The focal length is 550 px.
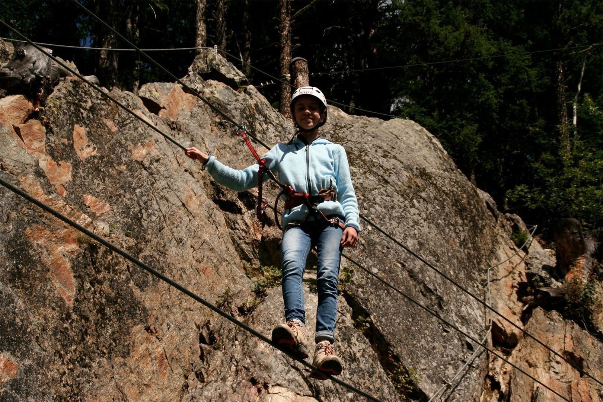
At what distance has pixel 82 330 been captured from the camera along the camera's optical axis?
17.8 ft

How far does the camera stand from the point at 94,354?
214 inches

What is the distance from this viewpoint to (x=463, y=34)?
1554cm

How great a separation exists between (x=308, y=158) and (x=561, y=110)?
46.2ft

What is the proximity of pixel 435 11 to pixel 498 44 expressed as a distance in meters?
2.45

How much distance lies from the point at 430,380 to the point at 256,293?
2514 millimetres

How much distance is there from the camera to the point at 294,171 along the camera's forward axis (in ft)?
14.5

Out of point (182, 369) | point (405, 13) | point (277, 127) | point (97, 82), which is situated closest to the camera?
point (182, 369)

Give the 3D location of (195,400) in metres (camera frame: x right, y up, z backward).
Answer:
(-1.08, -2.05, -5.67)

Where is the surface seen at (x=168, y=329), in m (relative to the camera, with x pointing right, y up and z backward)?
(-1.47, -1.42, -6.10)

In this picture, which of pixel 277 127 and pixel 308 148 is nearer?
pixel 308 148

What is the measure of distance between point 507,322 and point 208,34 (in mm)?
10644

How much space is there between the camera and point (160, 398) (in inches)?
223

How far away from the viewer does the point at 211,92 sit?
950 centimetres

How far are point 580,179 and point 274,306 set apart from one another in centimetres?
944

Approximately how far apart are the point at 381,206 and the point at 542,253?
4.11 m

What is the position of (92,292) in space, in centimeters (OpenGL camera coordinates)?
(-215, -94, -566)

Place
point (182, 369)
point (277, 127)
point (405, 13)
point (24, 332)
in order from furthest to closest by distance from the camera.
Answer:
point (405, 13)
point (277, 127)
point (182, 369)
point (24, 332)

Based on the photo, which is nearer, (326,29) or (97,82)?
(97,82)

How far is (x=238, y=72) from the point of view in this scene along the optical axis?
10.1 meters

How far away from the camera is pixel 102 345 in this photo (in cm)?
552

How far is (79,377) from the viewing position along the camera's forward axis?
206 inches
